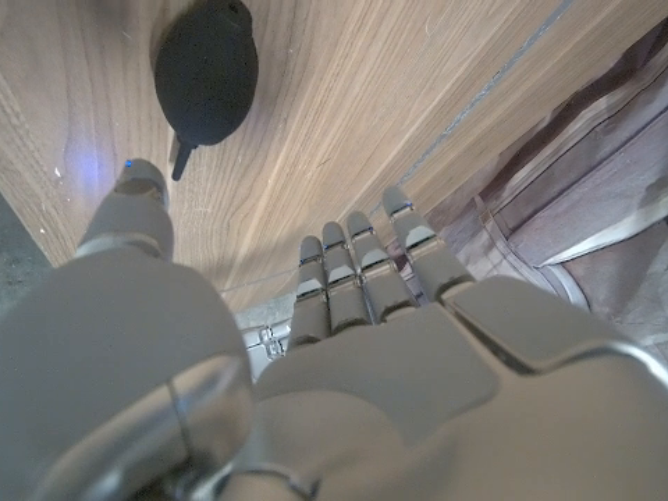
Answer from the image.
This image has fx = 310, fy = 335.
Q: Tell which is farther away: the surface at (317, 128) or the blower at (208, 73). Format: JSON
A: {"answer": "surface at (317, 128)"}
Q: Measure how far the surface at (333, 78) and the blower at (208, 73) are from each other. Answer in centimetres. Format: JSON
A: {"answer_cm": 12.5}
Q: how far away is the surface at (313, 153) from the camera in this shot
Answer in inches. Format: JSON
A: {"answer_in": 13.6}
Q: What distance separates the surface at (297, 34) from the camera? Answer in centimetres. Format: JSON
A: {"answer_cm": 21.2}
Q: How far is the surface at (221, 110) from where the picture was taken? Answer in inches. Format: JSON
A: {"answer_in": 7.1}
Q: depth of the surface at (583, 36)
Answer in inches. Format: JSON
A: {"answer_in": 15.1}
